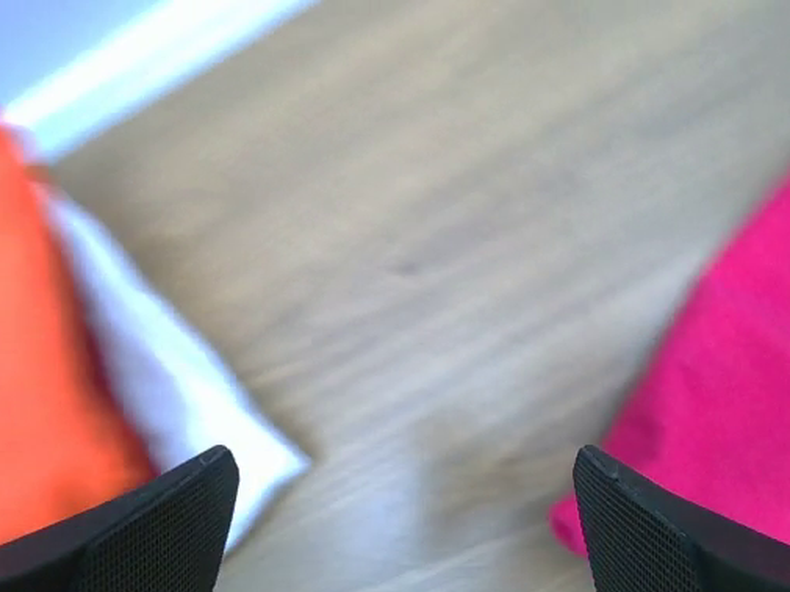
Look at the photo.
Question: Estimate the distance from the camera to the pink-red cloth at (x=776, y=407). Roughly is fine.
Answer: 22 cm.

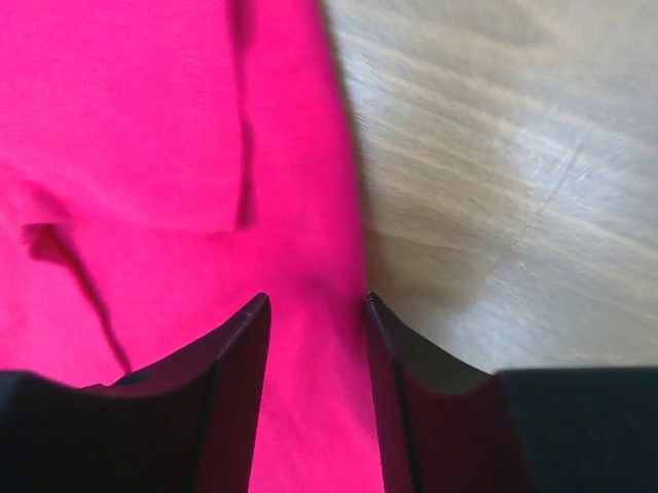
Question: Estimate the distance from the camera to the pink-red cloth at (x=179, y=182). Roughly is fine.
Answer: 17 cm.

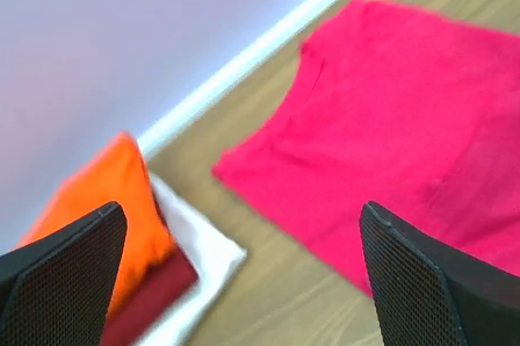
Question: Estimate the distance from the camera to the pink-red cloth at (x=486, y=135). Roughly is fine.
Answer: 37 cm.

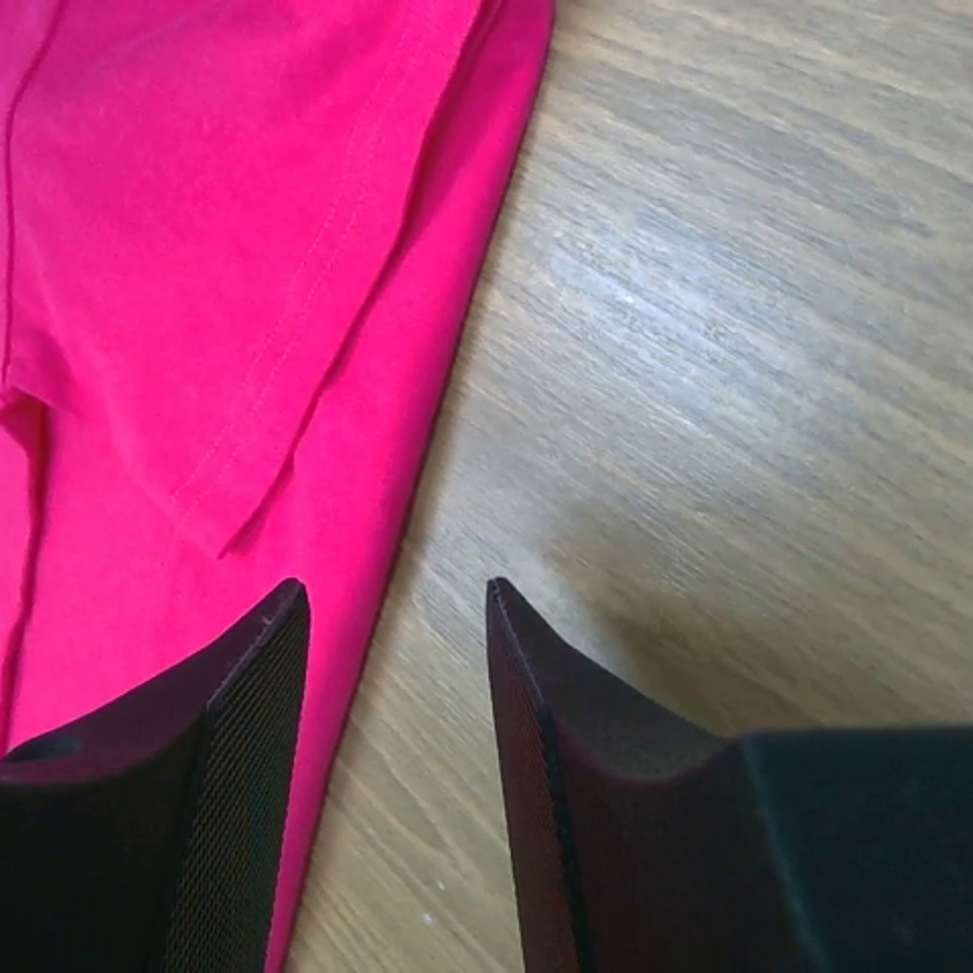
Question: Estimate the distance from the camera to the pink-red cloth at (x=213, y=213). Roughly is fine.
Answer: 22 cm.

